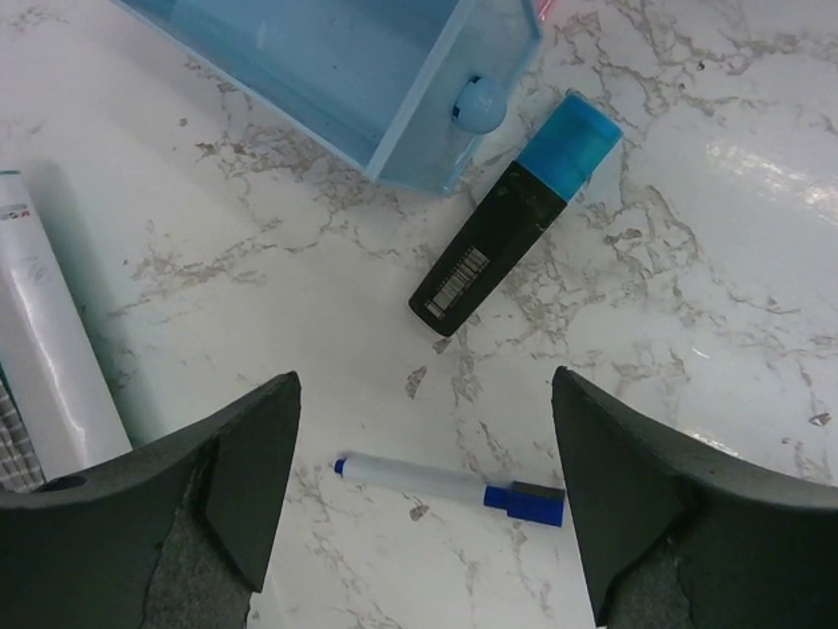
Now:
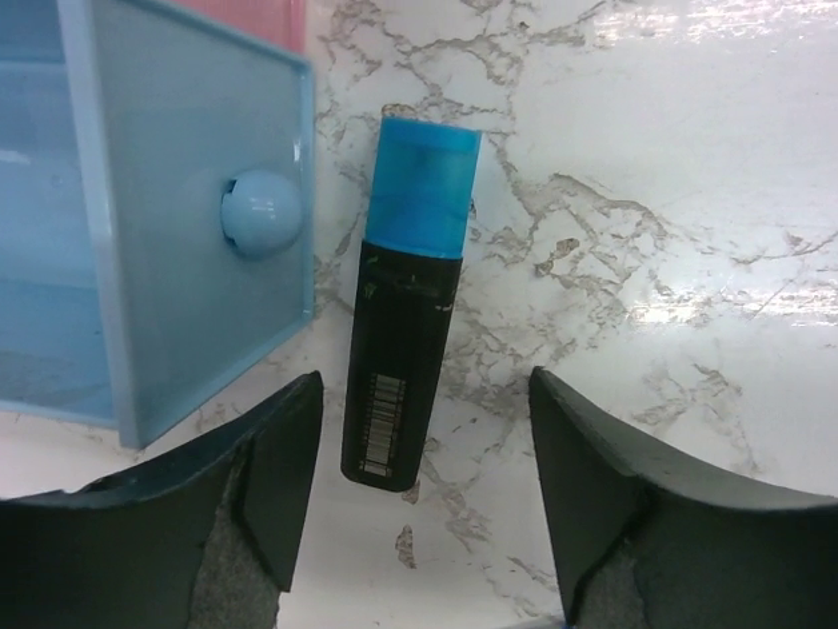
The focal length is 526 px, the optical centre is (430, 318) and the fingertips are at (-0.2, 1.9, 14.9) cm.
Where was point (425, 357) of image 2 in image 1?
[508, 254]
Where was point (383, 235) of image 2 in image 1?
[530, 162]
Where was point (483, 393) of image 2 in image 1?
[527, 301]
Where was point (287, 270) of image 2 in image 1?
[456, 153]
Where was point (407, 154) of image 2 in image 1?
[573, 122]
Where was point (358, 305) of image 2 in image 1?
[486, 199]
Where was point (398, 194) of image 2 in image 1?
[554, 142]
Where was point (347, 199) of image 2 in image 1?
[513, 133]
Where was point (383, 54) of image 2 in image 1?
[588, 57]
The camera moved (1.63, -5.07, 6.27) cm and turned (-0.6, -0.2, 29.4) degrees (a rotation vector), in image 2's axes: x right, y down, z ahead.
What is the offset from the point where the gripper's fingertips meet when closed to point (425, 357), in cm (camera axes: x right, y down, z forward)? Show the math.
Same point in image 1: (508, 254)
Lens distortion: small
Without the rotation = (508, 254) rotated by (0.6, 0.2, -29.4) degrees = (467, 218)
Disparity in y = 218 - 357 = -139 px
Pixels from centre = 218 - 318 = -100 px
Depth = (focal length * move down - pixels from centre * move ahead) / disparity = (526 * (-5.07) - (-100) * 6.27) / (-139) = (-2666.82 - (-627)) / (-139) = -2039.82 / (-139) = 14.7 cm
Right of the camera = (x - centre x) * depth / focal length = (425 - 430) * 14.7 / 526 = -0.1 cm
Down from the camera = (y - centre y) * depth / focal length = (357 - 318) * 14.7 / 526 = 1.1 cm
Offset = (right, down, depth) - fingertips = (-0.1, 1.1, 14.7) - (-0.2, 1.9, 14.9) = (0.1, -0.8, -0.2) cm
Would the fingertips close on that exact spot? yes
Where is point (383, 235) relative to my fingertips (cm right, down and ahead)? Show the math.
Same point in image 1: (530, 162)
Lens distortion: small
Without the rotation = (530, 162) rotated by (0.6, 0.2, -29.4) degrees = (441, 127)
Disparity in y = 127 - 235 = -108 px
Pixels from centre = 127 - 318 = -191 px
Depth = (focal length * move down - pixels from centre * move ahead) / disparity = (526 * (-5.07) - (-191) * 6.27) / (-108) = (-2666.82 - (-1197.57)) / (-108) = -1469.25 / (-108) = 13.6 cm
Right of the camera = (x - centre x) * depth / focal length = (383 - 430) * 13.6 / 526 = -1.2 cm
Down from the camera = (y - centre y) * depth / focal length = (235 - 318) * 13.6 / 526 = -2.1 cm
Offset = (right, down, depth) - fingertips = (-1.2, -2.1, 13.6) - (-0.2, 1.9, 14.9) = (-1.0, -4.0, -1.3) cm
Would the fingertips close on that exact spot? no
